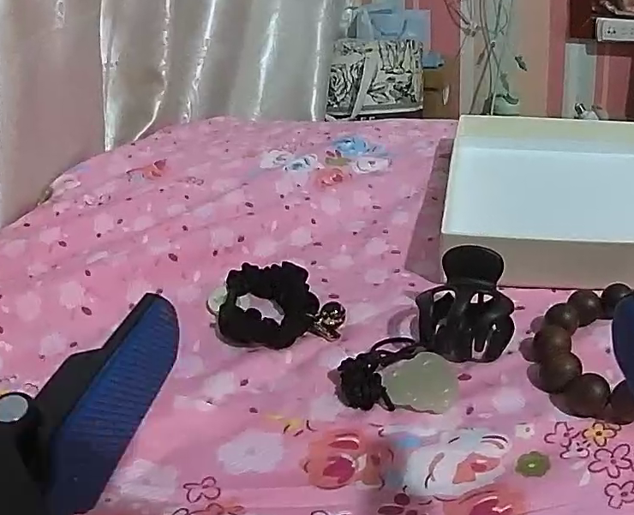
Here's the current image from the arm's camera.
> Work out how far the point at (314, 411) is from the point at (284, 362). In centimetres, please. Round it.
4 centimetres
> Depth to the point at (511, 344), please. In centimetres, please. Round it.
25 centimetres
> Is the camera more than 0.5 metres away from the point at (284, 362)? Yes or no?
no
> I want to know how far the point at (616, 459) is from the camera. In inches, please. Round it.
7 inches
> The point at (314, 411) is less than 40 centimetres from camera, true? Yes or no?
yes
